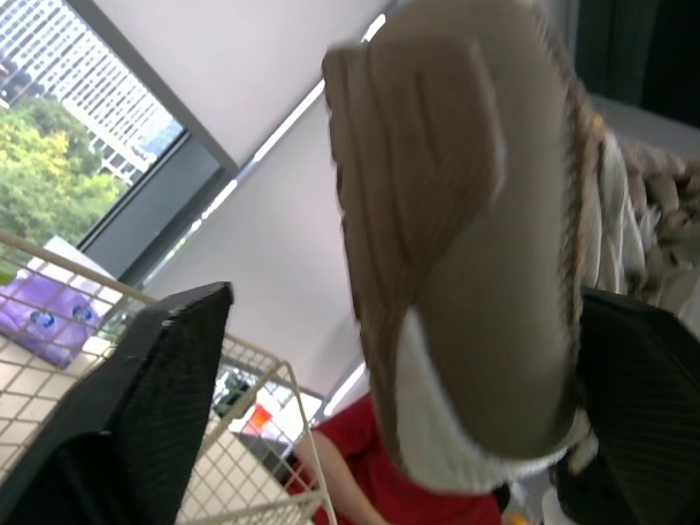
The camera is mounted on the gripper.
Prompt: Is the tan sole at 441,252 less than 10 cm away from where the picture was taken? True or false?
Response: true

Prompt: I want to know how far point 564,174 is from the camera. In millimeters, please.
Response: 75

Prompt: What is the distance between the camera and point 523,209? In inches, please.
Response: 2.8

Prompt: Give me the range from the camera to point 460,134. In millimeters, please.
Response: 72

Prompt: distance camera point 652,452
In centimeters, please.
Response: 6.9

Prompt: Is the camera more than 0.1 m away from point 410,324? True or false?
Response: false

